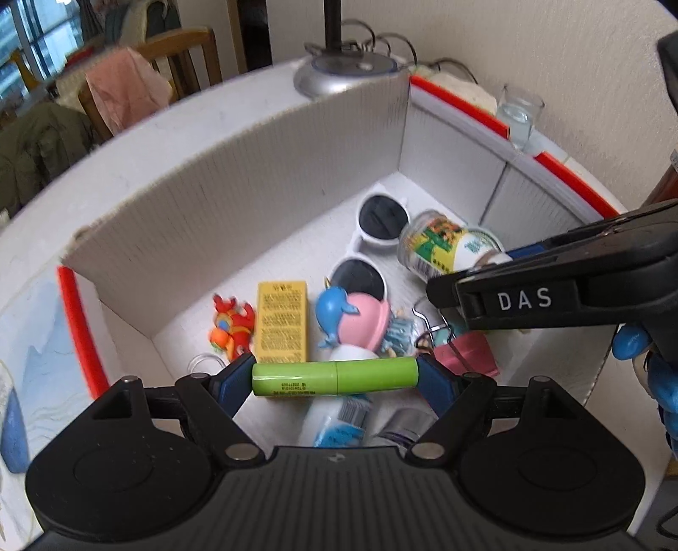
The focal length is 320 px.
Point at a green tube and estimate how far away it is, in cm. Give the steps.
Location: (389, 374)
Endpoints: (334, 361), (335, 394)
Apparent span = sqrt((335 - 334)^2 + (394 - 361)^2) = 33 px
Real span ≈ 1.5 cm
Depth = focal length * real span / apparent span = 320 * 1.5 / 33 = 14.5 cm
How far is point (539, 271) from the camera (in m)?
0.08
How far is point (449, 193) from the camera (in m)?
0.26
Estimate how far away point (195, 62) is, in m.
1.37
